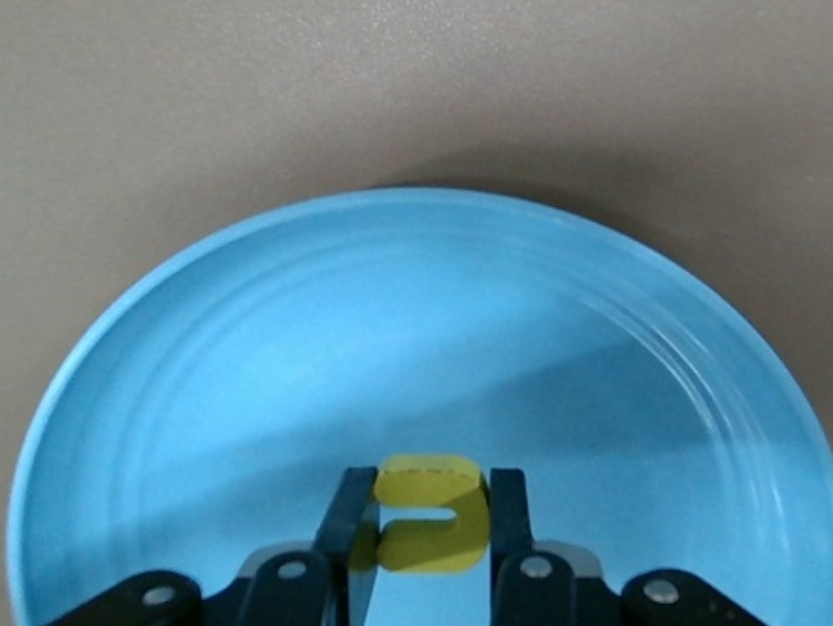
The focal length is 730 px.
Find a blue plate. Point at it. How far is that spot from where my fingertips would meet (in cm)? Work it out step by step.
Where the fingertips would meet: at (431, 511), depth ≈ 16.4 cm
Blue plate: at (340, 330), depth ≈ 17.6 cm
Ahead = object depth - fingertip depth = 17.6 - 16.4 = 1.2 cm
Right of the fingertips ≈ -2.3 cm
Down from the fingertips ≈ -3.9 cm
Straight-line distance = √(ahead² + right² + down²) = √(1.2² + (-2.3)² + (-3.9)²) = 4.7 cm
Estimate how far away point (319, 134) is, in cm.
17.3
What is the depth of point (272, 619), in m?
0.103
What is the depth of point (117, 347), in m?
0.163
